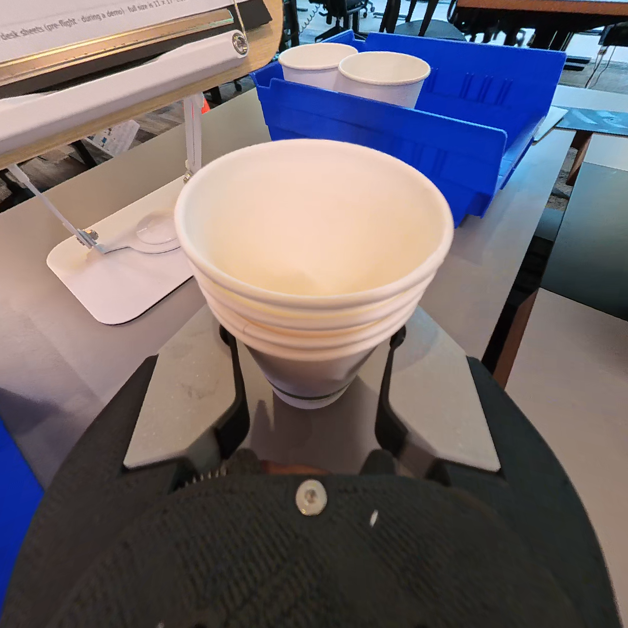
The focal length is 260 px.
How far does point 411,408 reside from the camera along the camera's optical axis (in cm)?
7.1

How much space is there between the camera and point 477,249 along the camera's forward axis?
0.274 metres

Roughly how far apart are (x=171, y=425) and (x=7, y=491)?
0.682 feet

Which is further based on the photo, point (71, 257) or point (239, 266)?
point (71, 257)

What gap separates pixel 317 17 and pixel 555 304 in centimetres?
498.7

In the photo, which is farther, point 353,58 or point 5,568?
point 353,58

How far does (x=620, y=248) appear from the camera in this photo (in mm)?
264

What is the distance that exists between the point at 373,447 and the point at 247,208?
0.544 ft

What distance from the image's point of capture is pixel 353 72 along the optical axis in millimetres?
262

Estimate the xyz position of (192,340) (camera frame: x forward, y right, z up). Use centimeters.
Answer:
(9.4, -4.3, -0.9)

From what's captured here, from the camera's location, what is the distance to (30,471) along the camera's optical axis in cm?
17.8

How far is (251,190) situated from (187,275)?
0.190 m

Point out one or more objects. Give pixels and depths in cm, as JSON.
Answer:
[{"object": "printed sheet", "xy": [118, 16], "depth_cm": 15.9}, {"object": "grey table", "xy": [68, 357], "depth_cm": 22.8}, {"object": "blue bin", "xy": [391, 136], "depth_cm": 25.6}]

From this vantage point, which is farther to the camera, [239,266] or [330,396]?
[330,396]

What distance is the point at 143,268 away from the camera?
0.278m

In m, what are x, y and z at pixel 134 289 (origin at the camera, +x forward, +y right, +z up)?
(0.263, -0.179, 0.024)

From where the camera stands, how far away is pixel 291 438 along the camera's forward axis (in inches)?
7.25

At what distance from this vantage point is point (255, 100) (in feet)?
1.724
